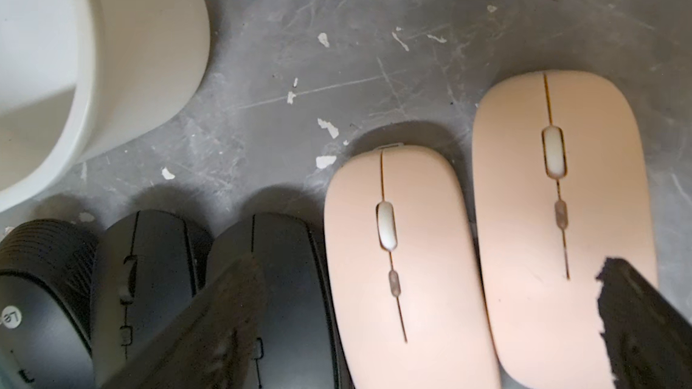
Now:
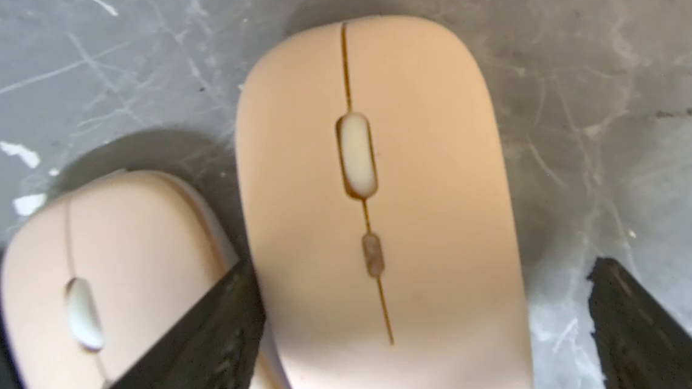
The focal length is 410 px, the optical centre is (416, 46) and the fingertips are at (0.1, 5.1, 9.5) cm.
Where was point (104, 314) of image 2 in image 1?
[399, 227]
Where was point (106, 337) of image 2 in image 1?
[398, 241]
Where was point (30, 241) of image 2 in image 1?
[350, 176]
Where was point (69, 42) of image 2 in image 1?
[376, 63]
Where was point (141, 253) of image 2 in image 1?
[424, 193]
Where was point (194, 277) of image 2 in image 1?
[453, 214]
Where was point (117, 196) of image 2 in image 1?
[409, 155]
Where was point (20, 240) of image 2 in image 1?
[342, 175]
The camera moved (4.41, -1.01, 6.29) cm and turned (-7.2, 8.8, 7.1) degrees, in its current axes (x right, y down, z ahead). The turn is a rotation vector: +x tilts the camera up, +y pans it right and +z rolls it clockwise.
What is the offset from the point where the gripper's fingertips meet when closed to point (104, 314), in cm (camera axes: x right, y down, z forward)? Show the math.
Same point in image 1: (399, 227)
Lens distortion: small
With the camera's turn undone = (399, 227) rotated by (7.2, -8.8, -7.1) degrees = (356, 175)
Shift in x = 356 - 104 = 252 px
Pixels from centre = 356 - 416 = -60 px
Depth = (focal length × move right - pixels from centre × move ahead) / shift = (410 × 4.41 - (-60) × 6.29) / 252 = (1808.1 - (-377.4)) / 252 = 2185.5 / 252 = 8.7 cm
Right of the camera ≈ -6.7 cm
Down from the camera ≈ 5.3 cm
Offset = (right, down, depth) - fingertips = (-6.7, 5.3, 8.7) - (0.1, 5.1, 9.5) = (-6.8, 0.2, -0.8) cm
Between the fingers? no
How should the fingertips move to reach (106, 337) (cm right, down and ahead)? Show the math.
Same point in image 1: (398, 241)
Lens distortion: small
With the camera's turn undone = (398, 241) rotated by (7.2, -8.8, -7.1) degrees = (357, 188)
Shift in x = 357 - 106 = 251 px
Pixels from centre = 357 - 416 = -59 px
Depth = (focal length × move right - pixels from centre × move ahead) / shift = (410 × 4.41 - (-59) × 6.29) / 251 = (1808.1 - (-371.11)) / 251 = 2179.21 / 251 = 8.7 cm
Right of the camera ≈ -6.6 cm
Down from the camera ≈ 5.8 cm
Offset = (right, down, depth) - fingertips = (-6.6, 5.8, 8.7) - (0.1, 5.1, 9.5) = (-6.7, 0.7, -0.8) cm
Between the fingers? no
